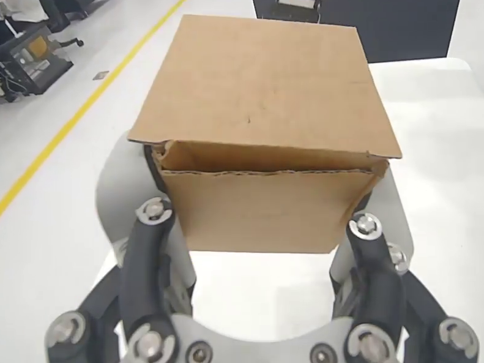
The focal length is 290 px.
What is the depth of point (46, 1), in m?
2.760
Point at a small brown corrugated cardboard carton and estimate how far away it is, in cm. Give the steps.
Position in the image: (266, 125)
Edge pixels: (131, 129), (397, 144)
Span in the image = sqrt((397 - 131)^2 + (144 - 129)^2) = 266 px
Physical span: about 8.1 cm
Distance from the camera = focal length * physical span / span in the image = 290 * 8.1 / 266 = 8.8 cm
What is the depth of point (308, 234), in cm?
12.9
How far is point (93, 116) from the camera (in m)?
2.067
